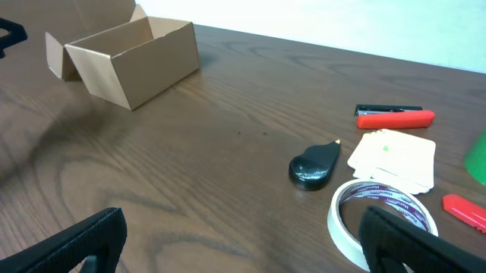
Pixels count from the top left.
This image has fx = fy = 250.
Q: Is the x-value of the white tape roll located at (x=383, y=192) larger than that of the green tape roll located at (x=474, y=161) in the image?
A: no
Q: A vertical partition drawn in the image halfway between the white tape roll located at (x=383, y=192) and the green tape roll located at (x=474, y=161) splits the picture in two. Which part holds the green tape roll located at (x=474, y=161): left or right?
A: right
